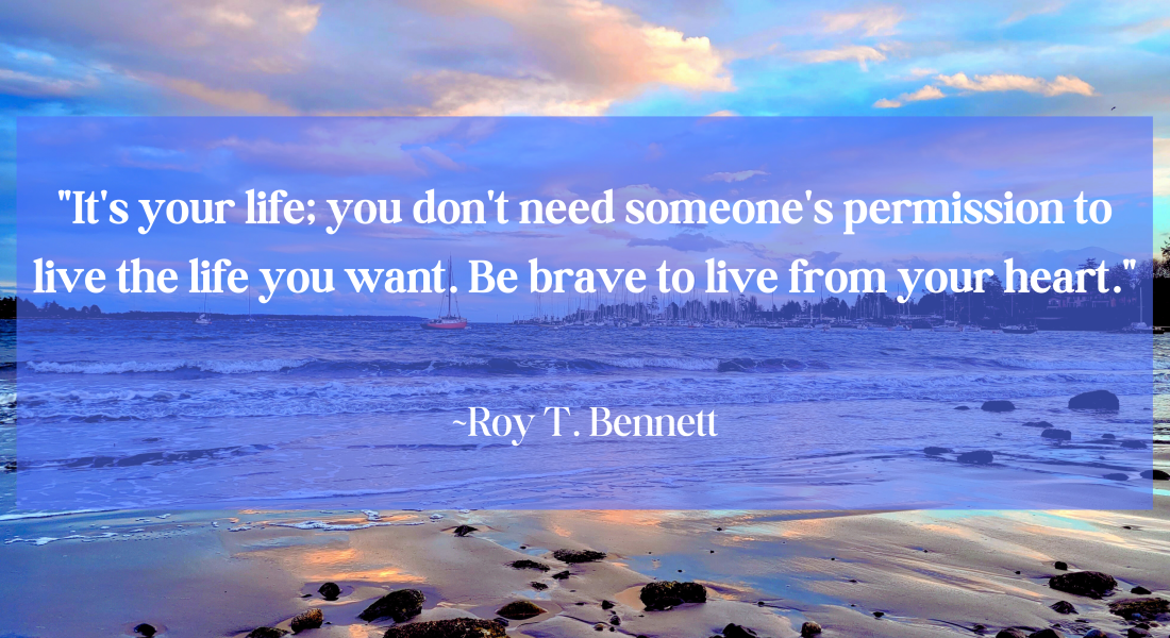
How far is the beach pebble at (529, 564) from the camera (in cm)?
534.4
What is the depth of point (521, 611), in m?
4.316
